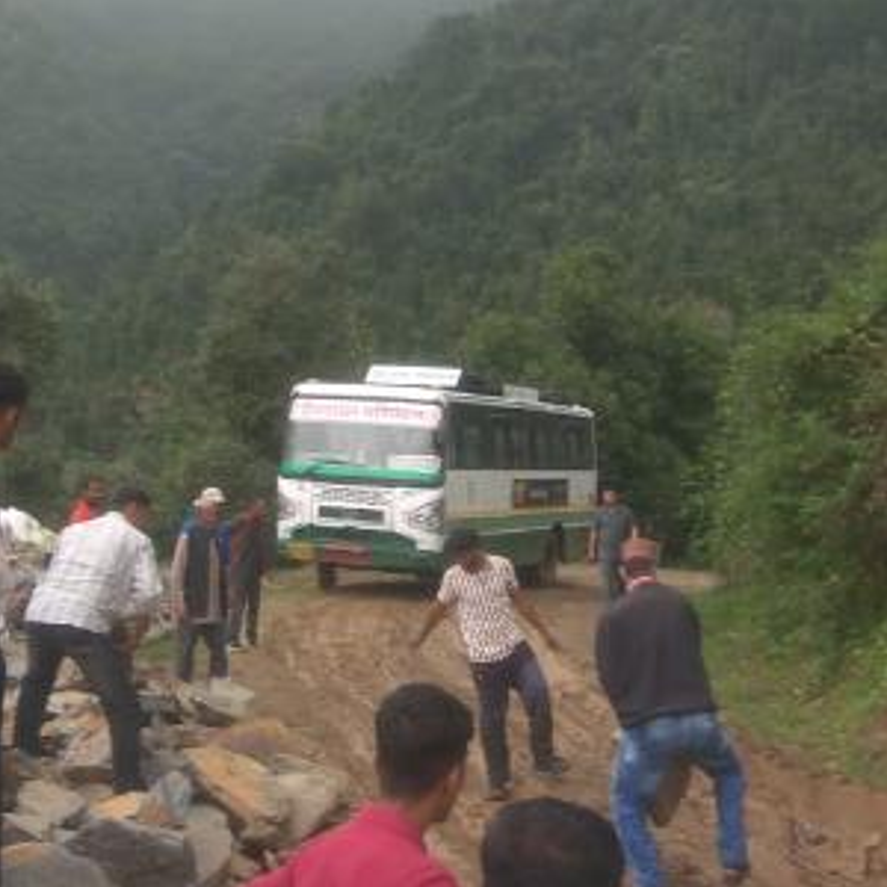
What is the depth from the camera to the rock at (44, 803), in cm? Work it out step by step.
Edges: (15, 794), (78, 815)
Actual span parallel to the image plane ≈ 28.1 cm
Span in the image = sqrt((78 - 15)^2 + (815 - 794)^2) = 66 px
Focal length ≈ 1720 px
Depth = focal length * actual span / span in the image = 1720 * 28.1 / 66 = 732.3 cm
